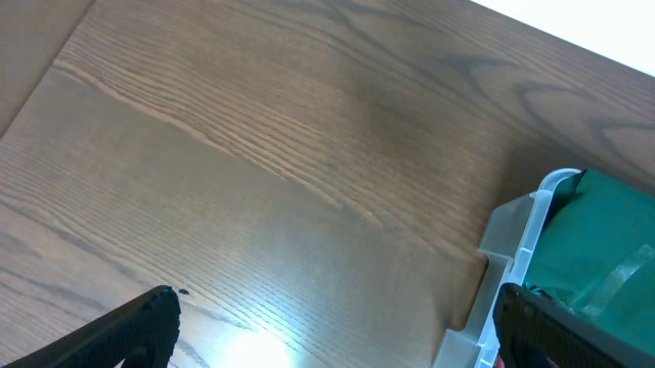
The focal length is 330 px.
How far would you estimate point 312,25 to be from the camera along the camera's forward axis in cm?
47.8

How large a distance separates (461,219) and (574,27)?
30.8 cm

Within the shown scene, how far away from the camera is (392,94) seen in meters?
0.459

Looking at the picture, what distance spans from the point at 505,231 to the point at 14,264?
0.610 metres

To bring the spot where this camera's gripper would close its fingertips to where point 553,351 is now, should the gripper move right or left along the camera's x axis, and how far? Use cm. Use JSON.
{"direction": "right", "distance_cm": 4.9}

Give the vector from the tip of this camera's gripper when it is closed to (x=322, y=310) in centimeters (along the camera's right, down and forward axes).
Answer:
(-0.7, 12.2, 31.8)

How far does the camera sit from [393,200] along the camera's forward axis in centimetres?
43.5

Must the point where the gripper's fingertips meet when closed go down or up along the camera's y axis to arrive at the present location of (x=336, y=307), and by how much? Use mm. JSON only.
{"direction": "down", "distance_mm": 119}

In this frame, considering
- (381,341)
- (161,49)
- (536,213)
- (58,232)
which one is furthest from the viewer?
(161,49)

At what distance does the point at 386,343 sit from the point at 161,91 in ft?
1.484

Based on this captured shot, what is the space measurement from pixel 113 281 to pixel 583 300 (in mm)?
521

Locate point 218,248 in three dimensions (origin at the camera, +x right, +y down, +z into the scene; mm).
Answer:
(-143, 82, 427)

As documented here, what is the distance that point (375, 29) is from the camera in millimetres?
476

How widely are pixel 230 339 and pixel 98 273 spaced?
19.3 cm

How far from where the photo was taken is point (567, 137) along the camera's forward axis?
44.5cm

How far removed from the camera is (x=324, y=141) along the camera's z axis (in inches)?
17.68

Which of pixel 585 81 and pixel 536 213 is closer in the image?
pixel 536 213

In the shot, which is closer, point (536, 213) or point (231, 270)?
point (536, 213)

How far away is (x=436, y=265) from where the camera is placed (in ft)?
1.379

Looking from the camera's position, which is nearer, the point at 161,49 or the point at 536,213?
the point at 536,213

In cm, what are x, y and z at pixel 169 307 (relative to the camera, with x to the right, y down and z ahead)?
(-4.5, 3.5, 9.4)

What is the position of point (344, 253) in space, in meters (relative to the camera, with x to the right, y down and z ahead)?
(0.019, 0.087, 0.424)

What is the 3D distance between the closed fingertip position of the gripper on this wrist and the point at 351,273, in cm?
33.5

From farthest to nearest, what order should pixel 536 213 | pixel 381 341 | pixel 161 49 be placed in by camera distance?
pixel 161 49
pixel 381 341
pixel 536 213

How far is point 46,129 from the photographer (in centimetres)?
45.8

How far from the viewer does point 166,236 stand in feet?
1.414

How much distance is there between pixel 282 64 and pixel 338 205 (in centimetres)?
21.5
